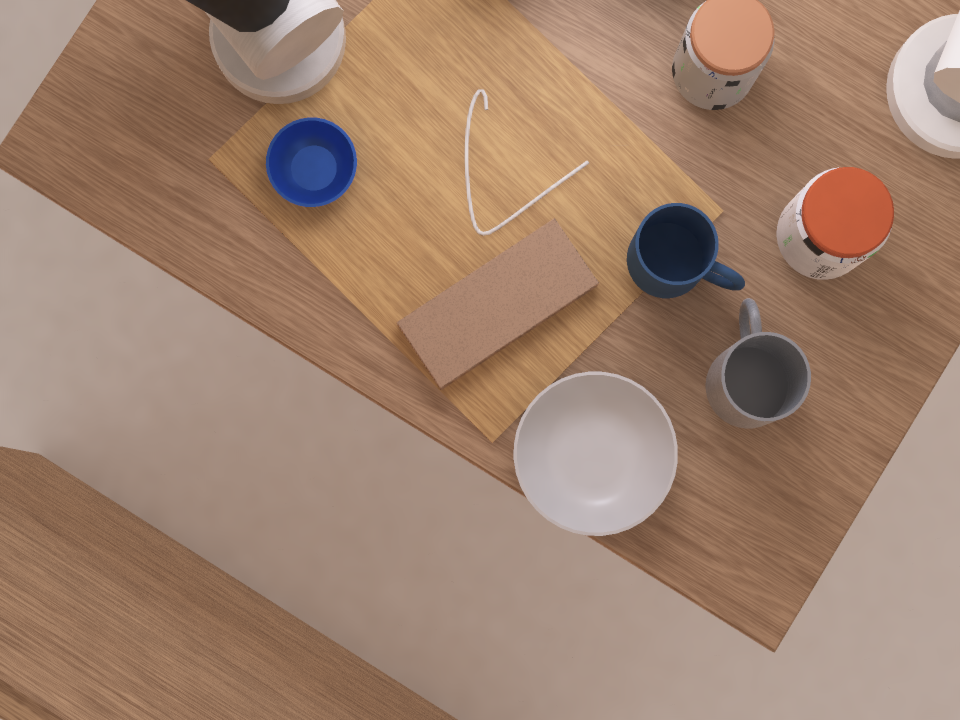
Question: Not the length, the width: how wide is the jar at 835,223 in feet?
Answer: 0.3

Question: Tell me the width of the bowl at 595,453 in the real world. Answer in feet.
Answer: 0.5

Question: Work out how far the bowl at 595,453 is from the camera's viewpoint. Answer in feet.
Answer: 5.4

